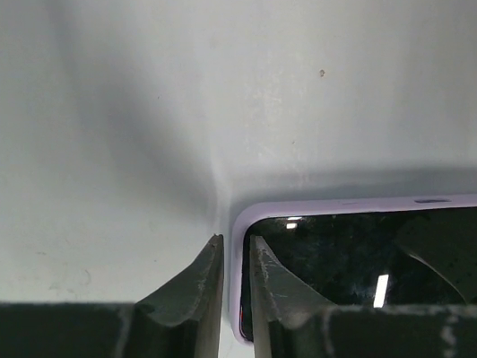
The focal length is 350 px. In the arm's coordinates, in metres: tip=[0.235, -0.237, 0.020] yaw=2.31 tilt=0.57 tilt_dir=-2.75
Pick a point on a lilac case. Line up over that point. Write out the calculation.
Lilac case: at (274, 209)
Spot straight below the gripper: (233, 239)
Error right in the picture ≈ 0.018 m
Error up in the picture ≈ 0.012 m
Picture right, in the arm's axes = (cos(yaw), sin(yaw)) = (cos(2.31), sin(2.31)) = (-0.674, 0.739)
Picture up, in the arm's axes = (-sin(yaw), cos(yaw)) = (-0.739, -0.674)
Move = error right * picture right + error up * picture up = 0.018 * (-0.674, 0.739) + 0.012 * (-0.739, -0.674) = (-0.021, 0.005) m
Target = tip + move = (0.235, -0.237) + (-0.021, 0.005) = (0.214, -0.232) m
Length of the move = sqrt((-0.021)^2 + 0.005^2) = 0.022 m
Lined up to begin with (within 0.02 m)? 0.022 >= 0.02, so no
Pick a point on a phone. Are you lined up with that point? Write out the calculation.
Phone: at (376, 253)
Spot straight below the gripper: (233, 239)
Error right in the picture ≈ 0.069 m
Error up in the picture ≈ -0.014 m
Picture right, in the arm's axes = (cos(yaw), sin(yaw)) = (cos(2.31), sin(2.31)) = (-0.674, 0.739)
Picture up, in the arm's axes = (-sin(yaw), cos(yaw)) = (-0.739, -0.674)
Move = error right * picture right + error up * picture up = 0.069 * (-0.674, 0.739) + (-0.014) * (-0.739, -0.674) = (-0.036, 0.060) m
Target = tip + move = (0.235, -0.237) + (-0.036, 0.060) = (0.199, -0.177) m
Length of the move = sqrt((-0.036)^2 + 0.060^2) = 0.070 m
Lined up (within 0.02 m)? 0.070 >= 0.02, so no
